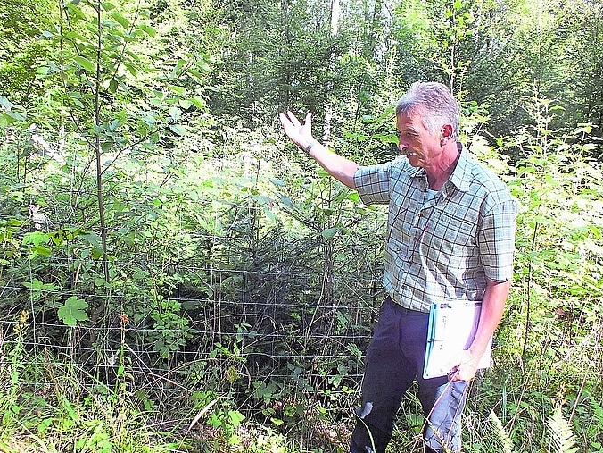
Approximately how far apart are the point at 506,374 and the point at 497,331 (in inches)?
10.7

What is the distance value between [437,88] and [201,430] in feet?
6.02

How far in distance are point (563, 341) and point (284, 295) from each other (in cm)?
175

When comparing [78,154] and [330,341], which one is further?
[78,154]

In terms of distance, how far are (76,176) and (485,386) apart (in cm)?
272

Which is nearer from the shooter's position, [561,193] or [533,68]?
[561,193]

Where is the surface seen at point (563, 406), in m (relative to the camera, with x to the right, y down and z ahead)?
(1.47, 1.01, 2.47)

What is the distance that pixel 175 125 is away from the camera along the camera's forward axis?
1938 millimetres

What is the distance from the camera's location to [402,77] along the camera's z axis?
11244 mm

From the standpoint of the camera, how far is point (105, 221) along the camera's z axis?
2.39m

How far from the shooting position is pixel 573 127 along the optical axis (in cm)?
1024

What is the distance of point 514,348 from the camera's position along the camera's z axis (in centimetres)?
266

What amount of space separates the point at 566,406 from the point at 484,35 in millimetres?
9370

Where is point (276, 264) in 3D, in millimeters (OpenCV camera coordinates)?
(-148, 216, 2495)

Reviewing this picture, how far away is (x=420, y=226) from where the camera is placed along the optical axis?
1.58m

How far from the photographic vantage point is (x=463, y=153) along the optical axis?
1.52 metres

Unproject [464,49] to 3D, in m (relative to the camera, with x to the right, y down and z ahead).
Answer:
(3.54, -3.85, 9.54)

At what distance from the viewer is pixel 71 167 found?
2.53 meters

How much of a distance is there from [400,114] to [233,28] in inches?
665

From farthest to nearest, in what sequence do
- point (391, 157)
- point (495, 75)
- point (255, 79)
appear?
point (255, 79) > point (495, 75) > point (391, 157)

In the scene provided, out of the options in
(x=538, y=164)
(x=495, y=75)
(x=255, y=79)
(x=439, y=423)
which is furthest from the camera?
(x=255, y=79)

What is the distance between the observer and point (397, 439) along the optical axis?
7.37 ft

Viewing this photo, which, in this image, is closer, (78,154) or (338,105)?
(78,154)
